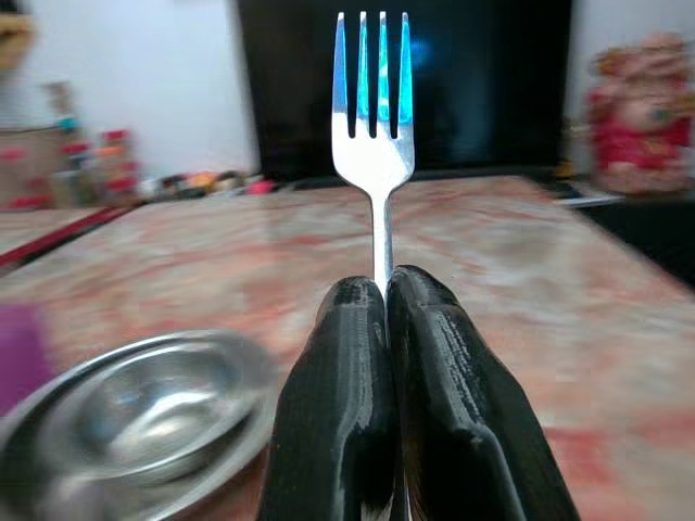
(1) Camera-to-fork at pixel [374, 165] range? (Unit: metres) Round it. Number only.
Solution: 0.12
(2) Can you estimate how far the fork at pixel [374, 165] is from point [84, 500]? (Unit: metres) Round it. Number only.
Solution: 0.24
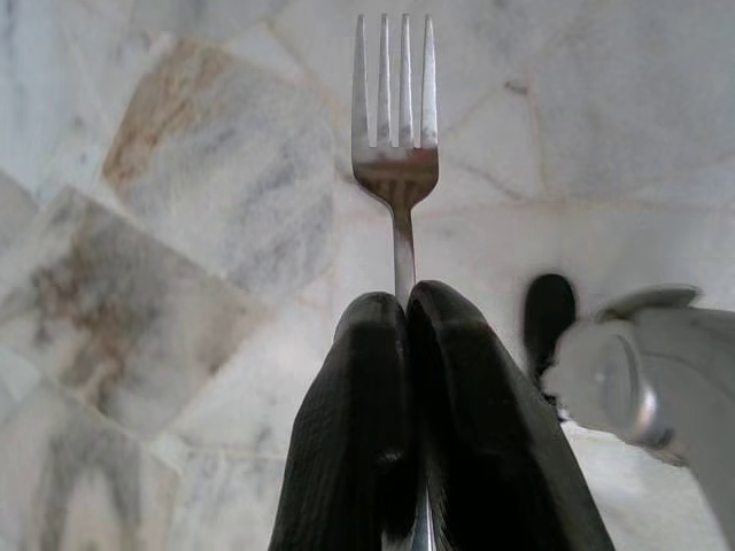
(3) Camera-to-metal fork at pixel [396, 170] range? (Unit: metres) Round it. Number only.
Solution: 0.12
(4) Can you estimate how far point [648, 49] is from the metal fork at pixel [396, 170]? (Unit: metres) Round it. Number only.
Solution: 0.67
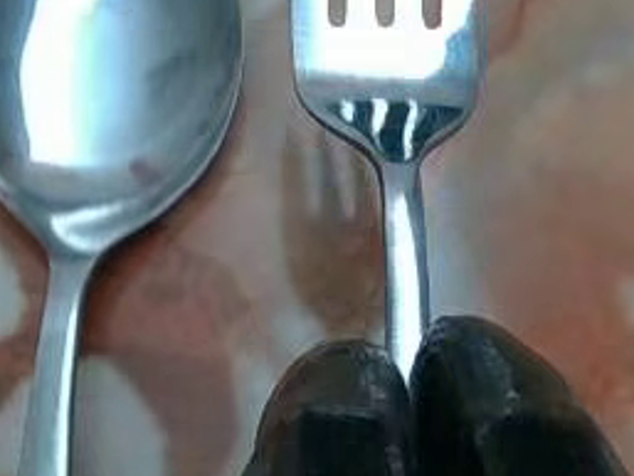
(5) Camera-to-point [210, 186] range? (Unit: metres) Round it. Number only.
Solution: 0.14
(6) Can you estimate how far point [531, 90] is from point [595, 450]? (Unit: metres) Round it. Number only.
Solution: 0.10
